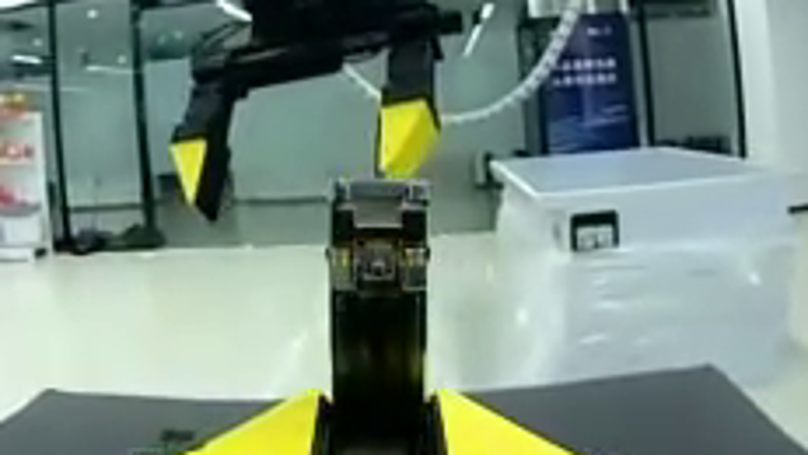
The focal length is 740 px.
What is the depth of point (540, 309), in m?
2.44
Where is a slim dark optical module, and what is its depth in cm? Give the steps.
Pixel: (383, 292)
Edges: (330, 355), (424, 355)
Size in the image = 424 - 330 = 94 px
Real size ≈ 1.4 cm
Depth = focal length · real size / size in the image = 740 · 1.4 / 94 = 11.0 cm
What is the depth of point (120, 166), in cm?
563.8
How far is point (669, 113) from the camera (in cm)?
528.0
